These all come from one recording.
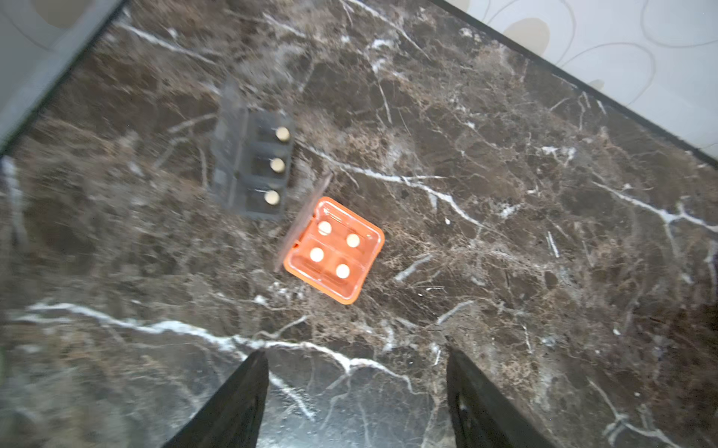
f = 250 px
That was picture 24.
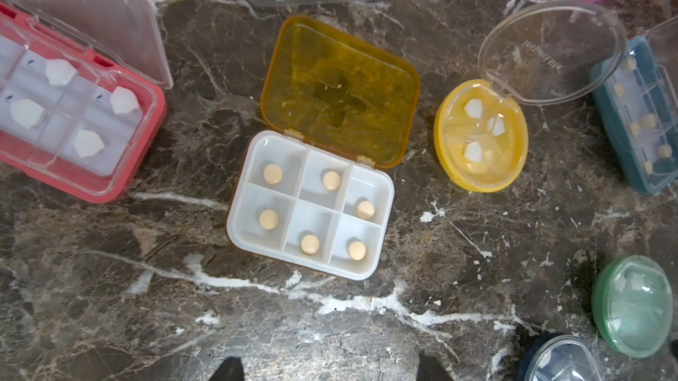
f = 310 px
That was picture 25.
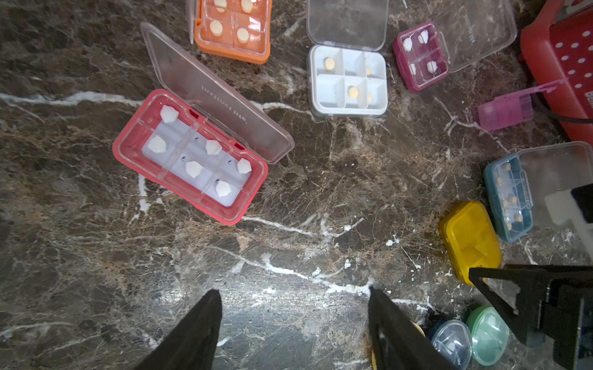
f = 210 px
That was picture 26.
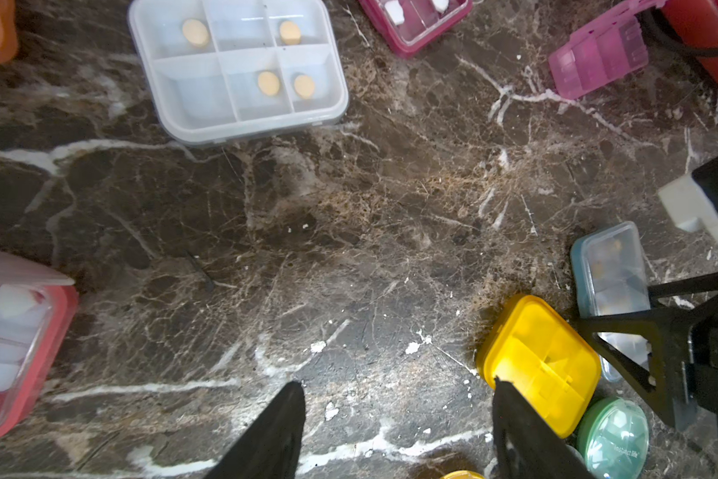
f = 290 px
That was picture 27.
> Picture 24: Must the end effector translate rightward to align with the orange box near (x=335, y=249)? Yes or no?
no
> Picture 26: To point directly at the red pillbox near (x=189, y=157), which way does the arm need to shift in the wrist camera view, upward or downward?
Up, in its own frame.
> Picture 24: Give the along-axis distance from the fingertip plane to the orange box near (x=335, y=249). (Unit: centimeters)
12cm more.
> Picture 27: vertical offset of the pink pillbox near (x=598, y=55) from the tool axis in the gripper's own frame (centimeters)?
Go 11cm up.
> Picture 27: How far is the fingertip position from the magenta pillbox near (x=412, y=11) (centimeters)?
It's 21cm.
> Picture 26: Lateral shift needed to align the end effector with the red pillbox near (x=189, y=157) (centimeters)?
For the red pillbox near (x=189, y=157): 9cm to the left.
